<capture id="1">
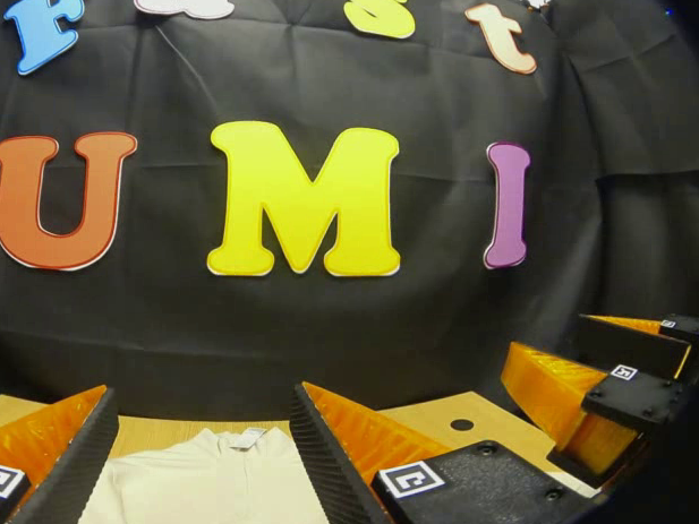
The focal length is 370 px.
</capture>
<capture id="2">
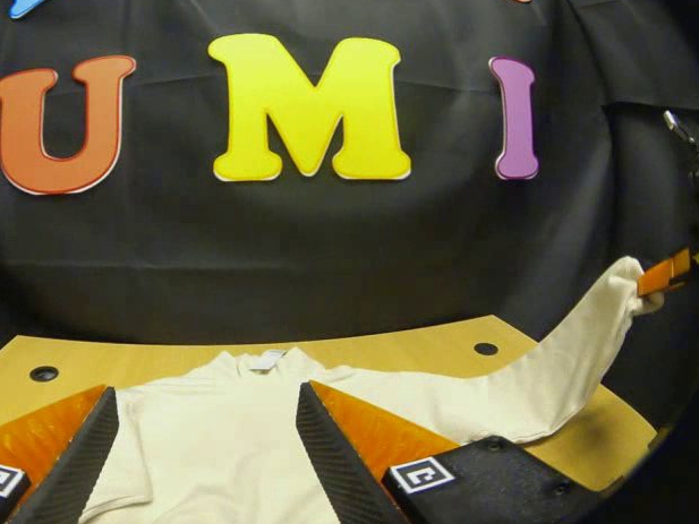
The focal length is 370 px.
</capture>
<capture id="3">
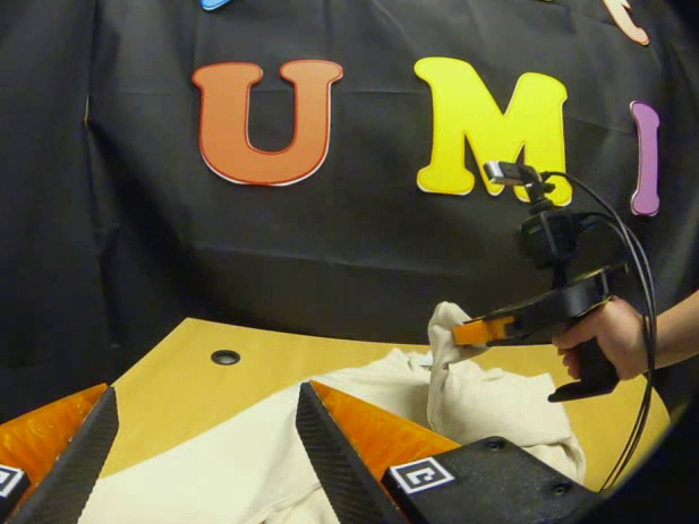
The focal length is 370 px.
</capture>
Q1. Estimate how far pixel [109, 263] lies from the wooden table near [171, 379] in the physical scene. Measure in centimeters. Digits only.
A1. 39.2

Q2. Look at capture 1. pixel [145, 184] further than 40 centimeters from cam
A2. Yes

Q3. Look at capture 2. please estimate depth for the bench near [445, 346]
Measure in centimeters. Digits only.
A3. 70.1

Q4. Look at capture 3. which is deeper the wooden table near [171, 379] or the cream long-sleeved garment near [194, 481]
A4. wooden table

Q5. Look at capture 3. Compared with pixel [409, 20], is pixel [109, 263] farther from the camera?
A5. Yes

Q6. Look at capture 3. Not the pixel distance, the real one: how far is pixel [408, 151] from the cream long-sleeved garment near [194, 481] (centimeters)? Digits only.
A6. 66.5

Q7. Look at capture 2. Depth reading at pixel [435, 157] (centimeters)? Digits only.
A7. 65.8

